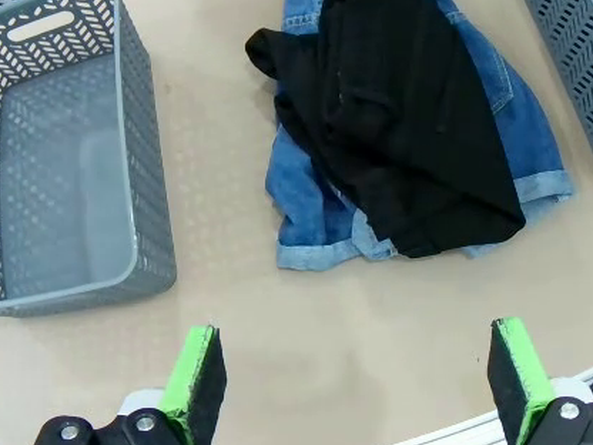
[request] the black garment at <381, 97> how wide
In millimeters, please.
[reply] 171 millimeters
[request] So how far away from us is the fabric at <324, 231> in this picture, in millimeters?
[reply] 460 millimeters
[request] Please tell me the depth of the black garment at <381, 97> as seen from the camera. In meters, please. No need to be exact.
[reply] 0.43 meters
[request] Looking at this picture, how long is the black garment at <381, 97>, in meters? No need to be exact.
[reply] 0.27 meters
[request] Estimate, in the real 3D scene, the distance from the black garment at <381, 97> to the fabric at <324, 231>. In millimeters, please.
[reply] 129 millimeters
